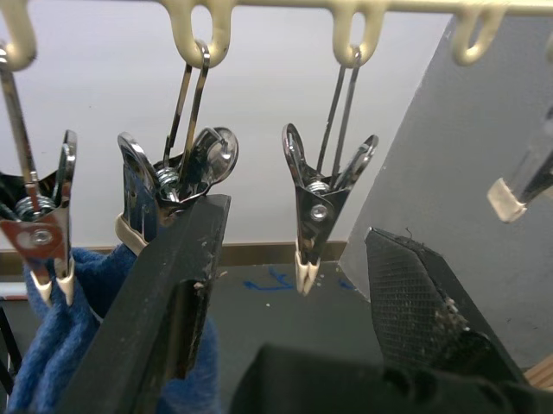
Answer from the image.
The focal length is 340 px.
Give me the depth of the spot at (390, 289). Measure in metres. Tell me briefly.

Seen from the camera, the spot at (390, 289) lies at a depth of 0.087 metres.

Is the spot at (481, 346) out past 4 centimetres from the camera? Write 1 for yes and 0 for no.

1

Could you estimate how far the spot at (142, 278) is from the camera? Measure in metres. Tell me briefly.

Looking through the camera, the spot at (142, 278) is about 0.065 metres away.

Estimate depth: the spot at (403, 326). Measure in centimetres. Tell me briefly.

The spot at (403, 326) sits 7.9 centimetres from the camera.

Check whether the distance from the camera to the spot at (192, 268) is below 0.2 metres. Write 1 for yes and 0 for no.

1

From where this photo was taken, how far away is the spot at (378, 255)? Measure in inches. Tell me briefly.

From the lens, the spot at (378, 255) is about 3.9 inches away.

